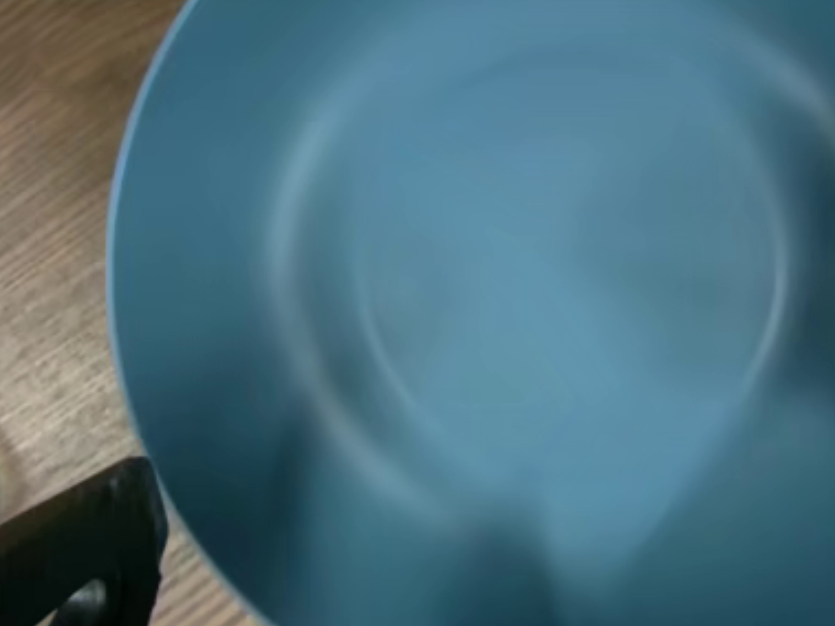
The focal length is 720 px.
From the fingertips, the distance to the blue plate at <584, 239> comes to 11 cm.
